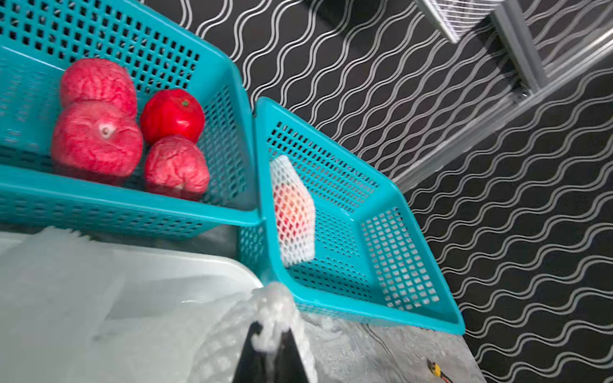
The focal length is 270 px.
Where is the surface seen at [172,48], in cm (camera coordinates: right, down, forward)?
(-16.9, -16.7, 31.7)

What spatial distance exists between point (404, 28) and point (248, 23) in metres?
0.261

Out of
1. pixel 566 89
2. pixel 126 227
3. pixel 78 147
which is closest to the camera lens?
pixel 78 147

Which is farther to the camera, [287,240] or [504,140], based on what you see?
[504,140]

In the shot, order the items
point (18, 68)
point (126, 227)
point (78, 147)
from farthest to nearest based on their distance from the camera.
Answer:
point (18, 68) > point (126, 227) > point (78, 147)

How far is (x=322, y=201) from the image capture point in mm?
518

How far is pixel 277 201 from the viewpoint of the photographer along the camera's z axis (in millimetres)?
334

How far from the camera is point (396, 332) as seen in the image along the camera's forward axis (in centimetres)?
47.7

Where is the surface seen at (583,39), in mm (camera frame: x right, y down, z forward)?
(544, -283, 606)

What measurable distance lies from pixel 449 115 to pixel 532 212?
0.853 feet

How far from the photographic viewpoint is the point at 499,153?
0.711 m

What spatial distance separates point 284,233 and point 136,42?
27.9 centimetres

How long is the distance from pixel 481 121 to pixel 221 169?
27.20 inches

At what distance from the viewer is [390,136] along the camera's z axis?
675 mm

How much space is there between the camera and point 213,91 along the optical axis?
35.9 centimetres

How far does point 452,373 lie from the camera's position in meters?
0.529

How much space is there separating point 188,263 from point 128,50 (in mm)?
260

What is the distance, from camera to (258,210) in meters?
0.241

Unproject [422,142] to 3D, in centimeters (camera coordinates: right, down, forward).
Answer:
(29.0, -11.8, 73.4)

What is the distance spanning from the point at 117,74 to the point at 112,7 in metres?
0.077

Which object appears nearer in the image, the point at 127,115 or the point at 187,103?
the point at 127,115

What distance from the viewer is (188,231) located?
25.1 cm

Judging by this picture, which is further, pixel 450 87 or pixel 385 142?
pixel 385 142
